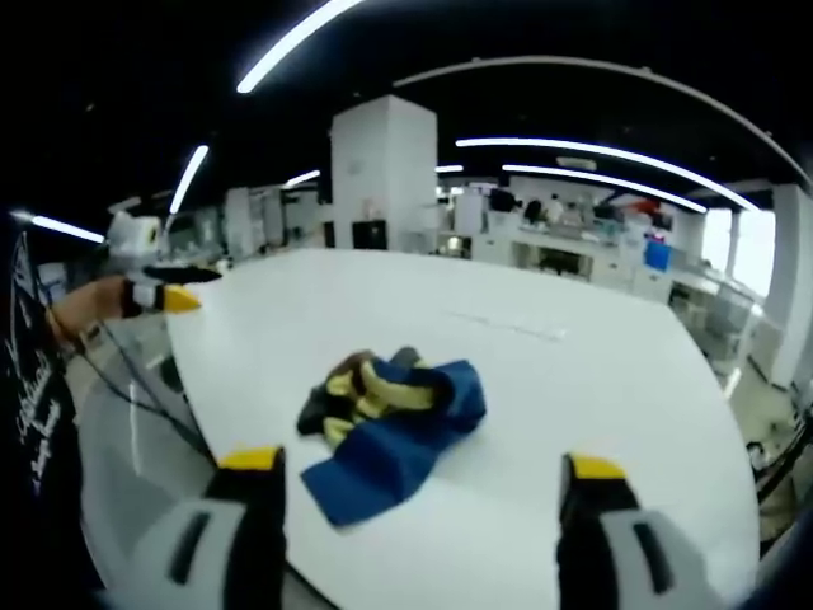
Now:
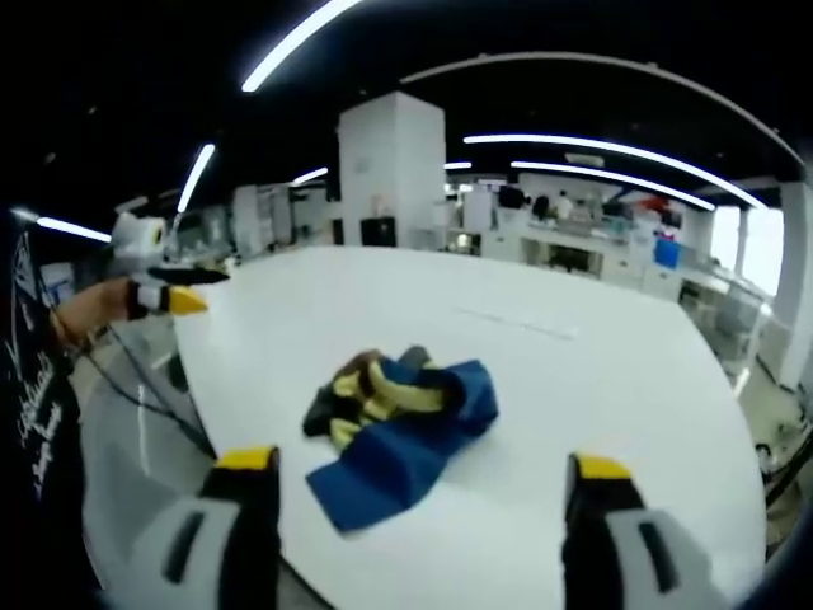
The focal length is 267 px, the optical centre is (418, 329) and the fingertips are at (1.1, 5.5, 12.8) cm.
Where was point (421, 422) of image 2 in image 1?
[412, 420]
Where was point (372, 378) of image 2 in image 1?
[365, 377]
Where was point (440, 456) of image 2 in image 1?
[430, 452]
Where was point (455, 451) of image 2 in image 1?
[445, 448]
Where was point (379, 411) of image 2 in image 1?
[371, 409]
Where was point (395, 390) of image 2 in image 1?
[387, 389]
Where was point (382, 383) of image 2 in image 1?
[374, 382]
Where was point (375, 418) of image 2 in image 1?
[367, 416]
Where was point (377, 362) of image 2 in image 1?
[370, 362]
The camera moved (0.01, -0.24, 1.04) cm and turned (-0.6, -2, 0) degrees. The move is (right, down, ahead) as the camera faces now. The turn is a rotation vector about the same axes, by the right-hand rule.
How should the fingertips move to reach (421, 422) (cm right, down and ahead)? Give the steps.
In image 1: (412, 420)
Lens distortion: small
Corrected for the turn = (412, 420) rotated by (0.6, 2, 0) degrees = (421, 417)
Parallax in y = 417 - 422 = -5 px, too small to triangulate
Estimated depth ≈ 27.8 cm
Right of the camera ≈ 0.3 cm
Down from the camera ≈ 10.2 cm
Offset = (right, down, depth) - fingertips = (0.3, 10.2, 27.8) - (1.1, 5.5, 12.8) = (-0.8, 4.7, 15.0) cm
Would closing now pinch that exact spot? no
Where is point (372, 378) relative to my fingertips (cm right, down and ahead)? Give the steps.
In image 1: (365, 377)
Lens distortion: small
Corrected for the turn = (365, 377) rotated by (0.6, 2, 0) degrees = (375, 374)
Parallax in y = 374 - 378 = -4 px, too small to triangulate
Estimated depth ≈ 28.2 cm
Right of the camera = (x - centre x) · depth / focal length = (372 - 418) · 28.2 / 267 = -4.9 cm
Down from the camera = (y - centre y) · depth / focal length = (378 - 329) · 28.2 / 267 = 5.2 cm
Offset = (right, down, depth) - fingertips = (-4.9, 5.2, 28.2) - (1.1, 5.5, 12.8) = (-6.0, -0.3, 15.4) cm
Would closing now pinch that exact spot? no
